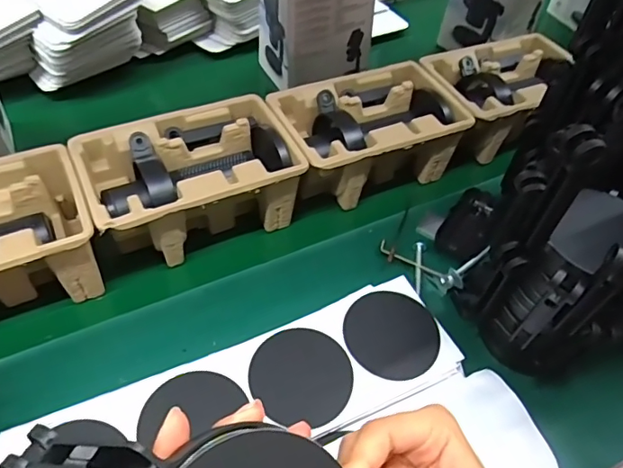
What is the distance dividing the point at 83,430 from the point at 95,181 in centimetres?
27.1

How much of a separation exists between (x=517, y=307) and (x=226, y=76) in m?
0.63

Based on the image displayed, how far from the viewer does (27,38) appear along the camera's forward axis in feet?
2.42

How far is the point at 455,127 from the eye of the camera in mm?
606

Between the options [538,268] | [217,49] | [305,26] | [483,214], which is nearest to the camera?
[538,268]

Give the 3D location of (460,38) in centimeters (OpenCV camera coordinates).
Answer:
(26.0, -34.2, 87.9)

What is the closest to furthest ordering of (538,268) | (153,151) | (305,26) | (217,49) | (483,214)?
1. (538,268)
2. (153,151)
3. (483,214)
4. (305,26)
5. (217,49)

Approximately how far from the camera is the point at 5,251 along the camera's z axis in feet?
1.46

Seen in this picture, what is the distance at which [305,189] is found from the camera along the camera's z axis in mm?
633

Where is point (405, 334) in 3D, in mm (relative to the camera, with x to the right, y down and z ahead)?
(93, 100, 500)

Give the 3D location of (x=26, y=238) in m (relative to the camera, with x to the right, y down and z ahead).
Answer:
(-0.256, 0.004, 0.452)

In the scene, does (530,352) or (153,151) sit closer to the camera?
(530,352)

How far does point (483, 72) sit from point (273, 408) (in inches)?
20.98

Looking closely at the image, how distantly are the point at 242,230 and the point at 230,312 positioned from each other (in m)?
0.12

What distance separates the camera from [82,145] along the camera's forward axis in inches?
21.25

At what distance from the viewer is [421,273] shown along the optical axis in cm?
58.2

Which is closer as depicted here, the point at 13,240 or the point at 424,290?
the point at 13,240

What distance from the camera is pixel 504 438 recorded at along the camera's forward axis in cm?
46.9

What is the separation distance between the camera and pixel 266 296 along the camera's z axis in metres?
0.56

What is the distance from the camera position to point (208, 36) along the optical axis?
2.852 ft

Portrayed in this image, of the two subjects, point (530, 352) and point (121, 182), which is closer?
point (530, 352)

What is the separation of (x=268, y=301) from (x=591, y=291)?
31.4cm

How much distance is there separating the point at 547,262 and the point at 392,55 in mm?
714
